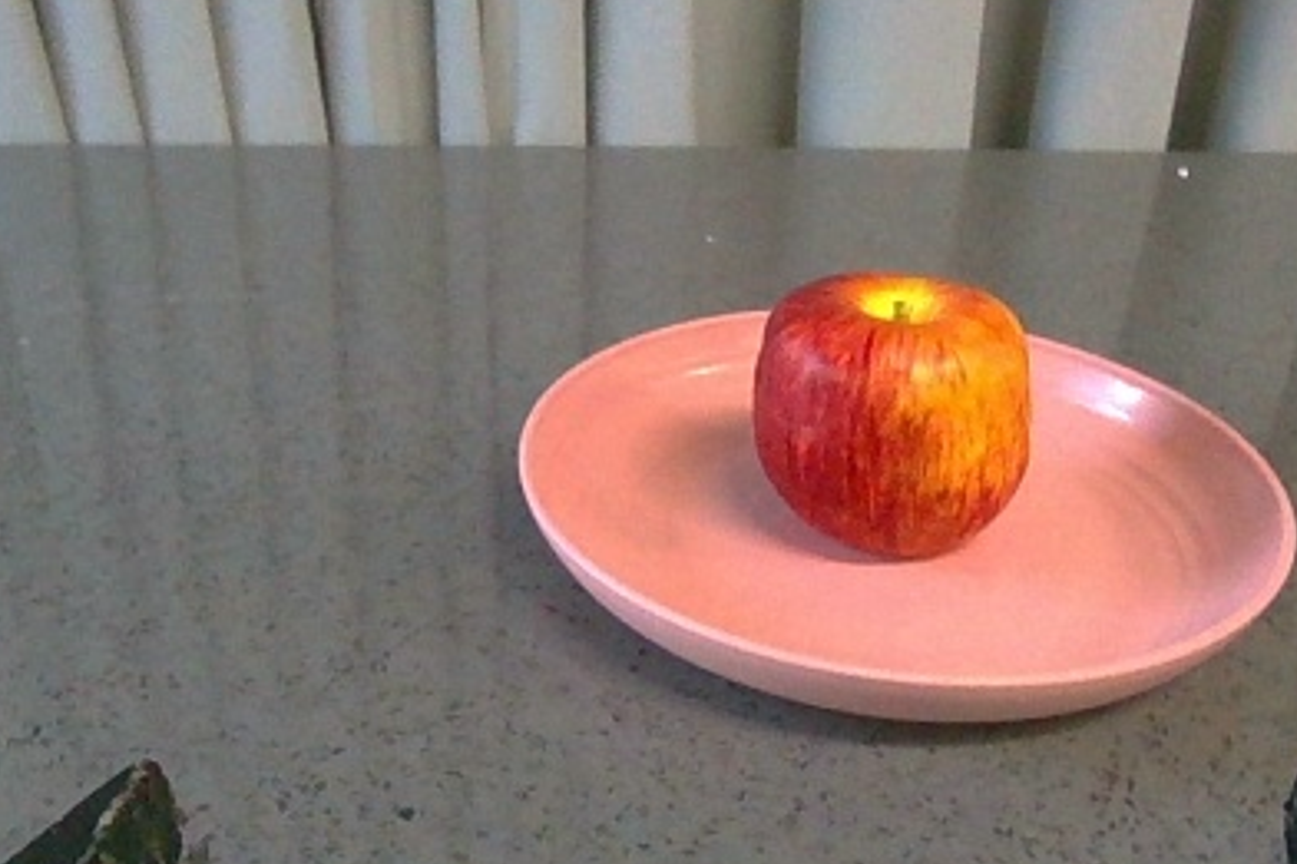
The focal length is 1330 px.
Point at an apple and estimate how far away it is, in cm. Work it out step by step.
Location: (891, 375)
Opposite edges: (752, 415), (1030, 415)
Span in pixels = 1030 - 752 = 278 px
Actual span ≈ 6.7 cm
Distance from the camera = focal length × actual span / span in pixels = 1330 × 6.7 / 278 = 32.1 cm
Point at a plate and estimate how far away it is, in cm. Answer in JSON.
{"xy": [1139, 547], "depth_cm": 34.2}
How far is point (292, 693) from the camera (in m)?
0.299
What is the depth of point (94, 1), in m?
0.669
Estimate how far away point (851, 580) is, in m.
0.335
